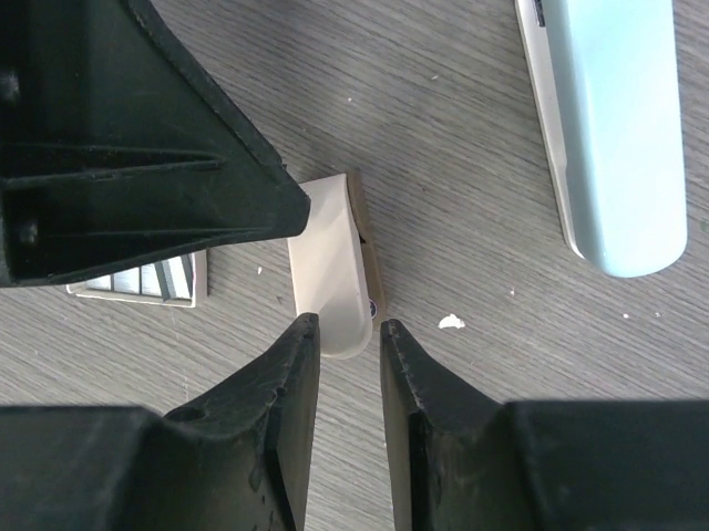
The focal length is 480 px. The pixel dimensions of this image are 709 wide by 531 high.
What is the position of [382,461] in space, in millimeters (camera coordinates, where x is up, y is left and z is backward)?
(-89, -13, -214)

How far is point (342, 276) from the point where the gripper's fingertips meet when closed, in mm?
18

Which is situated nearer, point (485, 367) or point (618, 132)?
point (618, 132)

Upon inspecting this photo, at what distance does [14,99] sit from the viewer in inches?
3.61

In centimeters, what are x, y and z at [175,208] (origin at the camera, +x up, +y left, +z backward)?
(1.4, 4.5, -12.1)

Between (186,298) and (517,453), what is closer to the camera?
(517,453)

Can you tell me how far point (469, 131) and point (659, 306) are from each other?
10.1cm

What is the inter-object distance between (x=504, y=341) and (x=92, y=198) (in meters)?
0.155

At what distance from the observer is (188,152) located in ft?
0.376

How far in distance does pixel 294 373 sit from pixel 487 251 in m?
0.116

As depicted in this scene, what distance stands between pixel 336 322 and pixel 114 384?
0.435ft

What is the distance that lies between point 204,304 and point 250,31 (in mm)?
113

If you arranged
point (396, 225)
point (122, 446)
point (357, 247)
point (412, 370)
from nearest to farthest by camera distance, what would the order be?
point (122, 446) < point (412, 370) < point (357, 247) < point (396, 225)

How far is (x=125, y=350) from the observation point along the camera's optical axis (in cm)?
22.0

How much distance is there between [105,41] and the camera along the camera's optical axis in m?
0.094

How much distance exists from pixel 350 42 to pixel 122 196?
109 mm

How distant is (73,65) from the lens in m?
0.094

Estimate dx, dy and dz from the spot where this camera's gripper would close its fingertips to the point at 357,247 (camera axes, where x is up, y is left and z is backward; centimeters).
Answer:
(2.6, -0.3, -1.2)

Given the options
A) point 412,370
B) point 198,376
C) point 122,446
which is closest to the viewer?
point 122,446

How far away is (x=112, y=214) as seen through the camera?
0.371 feet

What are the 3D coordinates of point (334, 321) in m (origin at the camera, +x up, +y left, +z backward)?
(-0.018, 0.007, -0.157)

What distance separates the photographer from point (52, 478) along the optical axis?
0.101 ft

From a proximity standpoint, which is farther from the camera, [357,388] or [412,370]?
[357,388]

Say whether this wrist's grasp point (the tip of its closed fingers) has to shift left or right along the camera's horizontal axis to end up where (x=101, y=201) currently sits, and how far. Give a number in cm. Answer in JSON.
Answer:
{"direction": "left", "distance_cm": 5.6}

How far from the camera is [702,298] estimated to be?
0.593ft

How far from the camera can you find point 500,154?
180mm

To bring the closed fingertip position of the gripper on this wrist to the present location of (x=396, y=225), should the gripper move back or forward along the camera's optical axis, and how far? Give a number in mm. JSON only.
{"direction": "forward", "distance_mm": 42}
